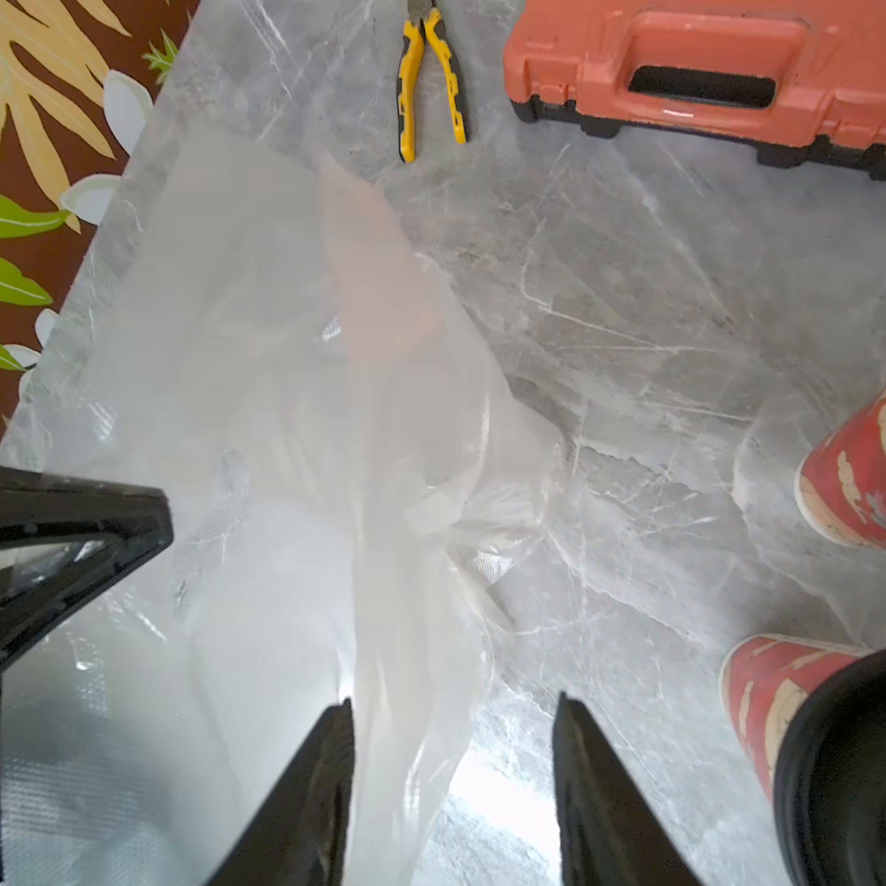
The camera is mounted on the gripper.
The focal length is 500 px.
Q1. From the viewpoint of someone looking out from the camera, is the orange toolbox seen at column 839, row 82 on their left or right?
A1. right

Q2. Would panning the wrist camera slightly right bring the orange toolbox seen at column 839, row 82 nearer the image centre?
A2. yes

